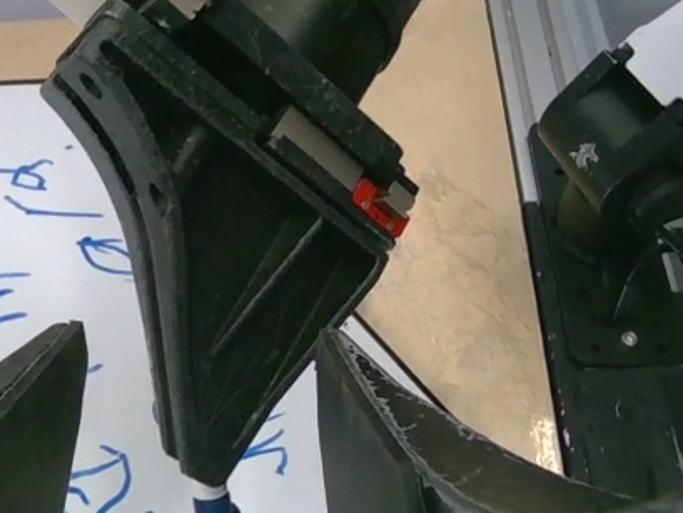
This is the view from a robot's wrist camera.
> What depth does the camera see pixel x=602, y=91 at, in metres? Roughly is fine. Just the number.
0.42
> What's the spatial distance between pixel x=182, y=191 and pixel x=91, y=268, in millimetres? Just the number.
254
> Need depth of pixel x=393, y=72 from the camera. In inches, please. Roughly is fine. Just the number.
25
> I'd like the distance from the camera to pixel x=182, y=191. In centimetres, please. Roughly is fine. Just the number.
18
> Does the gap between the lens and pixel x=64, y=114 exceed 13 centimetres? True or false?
True
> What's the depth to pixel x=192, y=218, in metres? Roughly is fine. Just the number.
0.18
